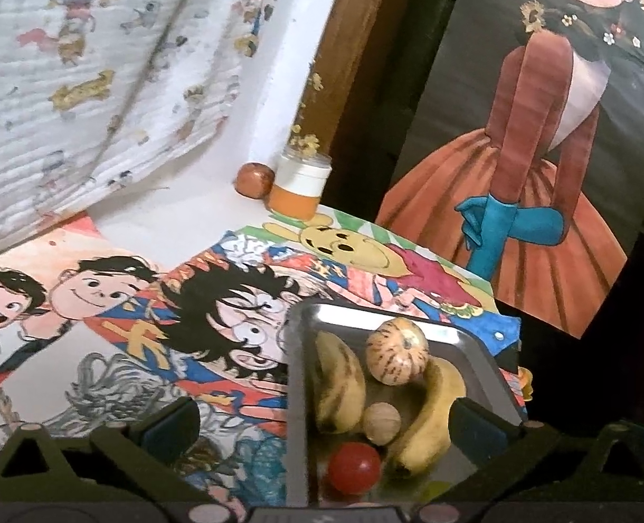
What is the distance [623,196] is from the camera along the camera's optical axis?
685 mm

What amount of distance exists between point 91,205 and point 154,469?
1.326ft

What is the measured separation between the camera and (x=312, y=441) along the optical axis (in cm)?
22.5

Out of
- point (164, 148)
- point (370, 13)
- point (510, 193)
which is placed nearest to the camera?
point (164, 148)

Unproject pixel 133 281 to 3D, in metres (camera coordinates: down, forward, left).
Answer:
(0.015, 0.330, 0.173)

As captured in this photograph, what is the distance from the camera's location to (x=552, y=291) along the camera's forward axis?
2.638 ft

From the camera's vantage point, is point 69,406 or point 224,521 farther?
point 69,406

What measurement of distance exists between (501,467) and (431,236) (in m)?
0.83

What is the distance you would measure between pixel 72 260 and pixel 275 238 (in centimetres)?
25.2

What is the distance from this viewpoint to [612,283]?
0.74 meters

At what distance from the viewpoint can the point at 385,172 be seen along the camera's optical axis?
2.821 feet

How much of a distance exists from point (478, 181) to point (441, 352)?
55.3 cm

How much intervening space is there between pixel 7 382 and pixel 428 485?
27.8 centimetres

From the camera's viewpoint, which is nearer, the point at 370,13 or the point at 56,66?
the point at 56,66

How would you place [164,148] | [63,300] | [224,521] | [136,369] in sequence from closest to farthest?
[224,521] < [136,369] < [63,300] < [164,148]

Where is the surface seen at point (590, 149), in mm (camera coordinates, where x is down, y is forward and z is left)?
(-265, 686, -583)

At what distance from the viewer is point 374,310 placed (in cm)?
38.8

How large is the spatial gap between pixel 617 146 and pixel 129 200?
0.94 meters

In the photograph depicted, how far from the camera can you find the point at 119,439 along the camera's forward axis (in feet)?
0.25

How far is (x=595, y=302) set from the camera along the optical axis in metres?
0.77

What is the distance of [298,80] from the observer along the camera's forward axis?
643mm

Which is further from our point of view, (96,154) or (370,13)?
(370,13)

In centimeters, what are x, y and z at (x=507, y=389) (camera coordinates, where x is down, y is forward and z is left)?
(11.2, 31.4, -17.0)
